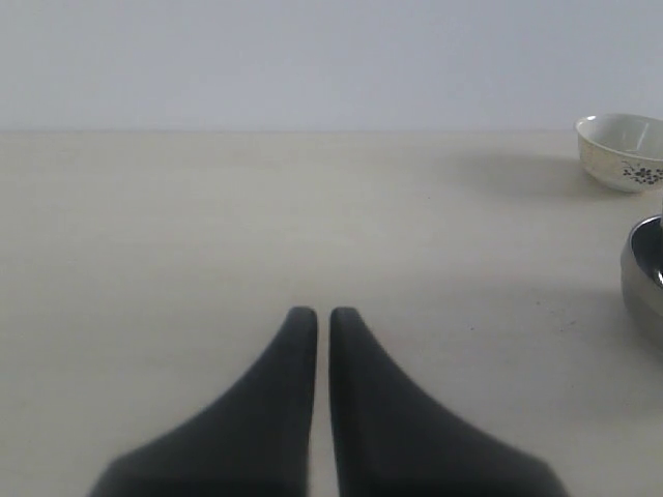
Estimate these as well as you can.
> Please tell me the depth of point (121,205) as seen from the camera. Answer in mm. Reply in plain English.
519 mm, roughly.
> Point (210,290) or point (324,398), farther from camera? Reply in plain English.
Point (210,290) is the more distant one.
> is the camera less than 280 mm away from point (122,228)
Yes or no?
No.
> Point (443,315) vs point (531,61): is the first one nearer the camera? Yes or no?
Yes.
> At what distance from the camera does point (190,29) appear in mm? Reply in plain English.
It's roughly 603 mm from the lens.
